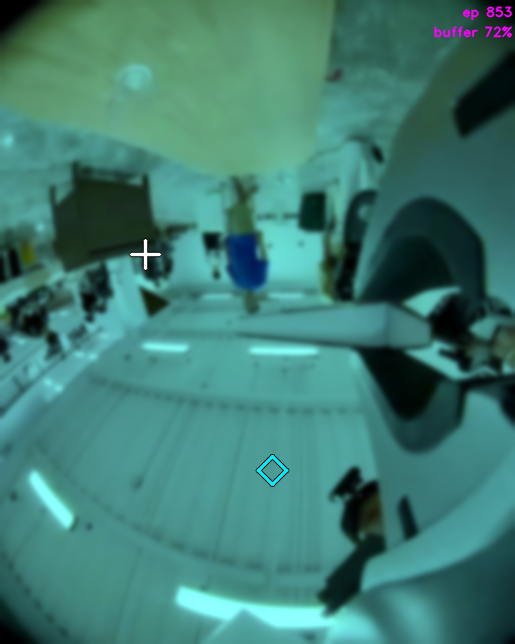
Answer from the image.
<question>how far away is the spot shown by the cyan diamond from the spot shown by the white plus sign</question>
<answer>499 centimetres</answer>
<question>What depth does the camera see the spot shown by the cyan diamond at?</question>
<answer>149 centimetres</answer>
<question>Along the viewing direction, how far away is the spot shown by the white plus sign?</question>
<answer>382 centimetres</answer>
